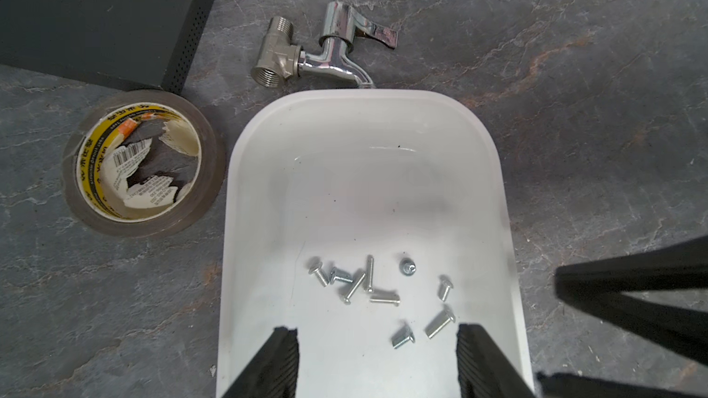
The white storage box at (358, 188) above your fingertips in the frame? yes
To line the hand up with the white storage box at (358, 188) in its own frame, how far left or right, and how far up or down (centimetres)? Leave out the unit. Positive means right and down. [-1.1, 3.5]
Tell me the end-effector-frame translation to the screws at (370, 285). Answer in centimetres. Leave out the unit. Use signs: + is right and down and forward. [-0.2, 8.5, 10.5]
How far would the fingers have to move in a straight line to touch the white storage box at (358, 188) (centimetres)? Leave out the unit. 15.4
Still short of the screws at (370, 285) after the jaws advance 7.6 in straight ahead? no
